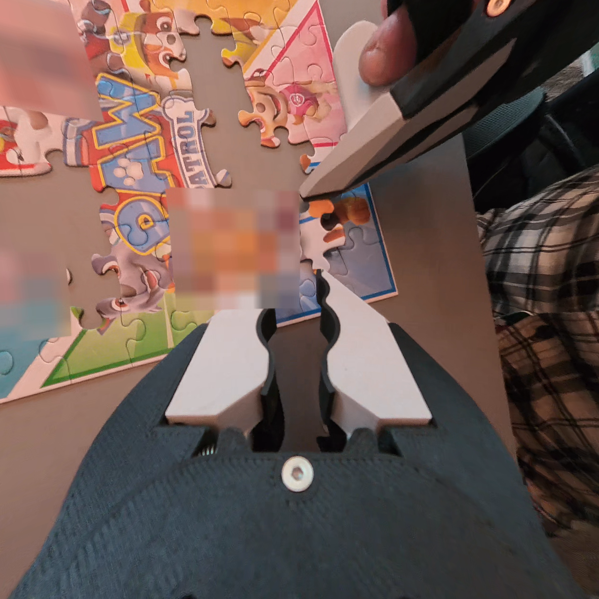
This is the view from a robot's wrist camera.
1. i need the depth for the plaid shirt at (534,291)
Roughly 22.6 centimetres.
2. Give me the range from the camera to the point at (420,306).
Roughly 17.3 centimetres.
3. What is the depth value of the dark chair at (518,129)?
Roughly 32.8 centimetres.
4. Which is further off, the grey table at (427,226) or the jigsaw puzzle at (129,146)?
The grey table.
